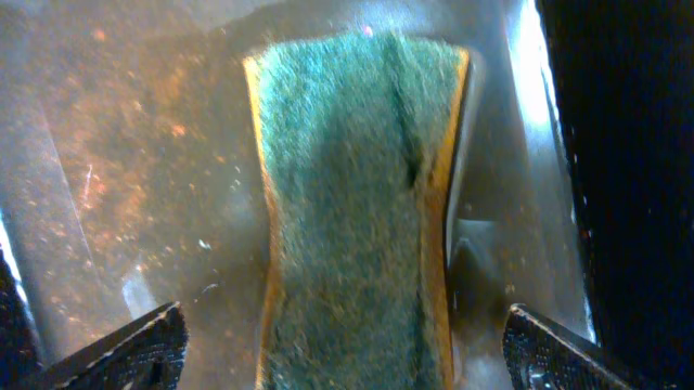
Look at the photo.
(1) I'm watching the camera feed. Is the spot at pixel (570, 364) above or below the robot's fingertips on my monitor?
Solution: below
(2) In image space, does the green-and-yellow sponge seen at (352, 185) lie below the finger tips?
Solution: no
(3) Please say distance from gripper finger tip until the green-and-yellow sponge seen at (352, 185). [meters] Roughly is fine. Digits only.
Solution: 0.04
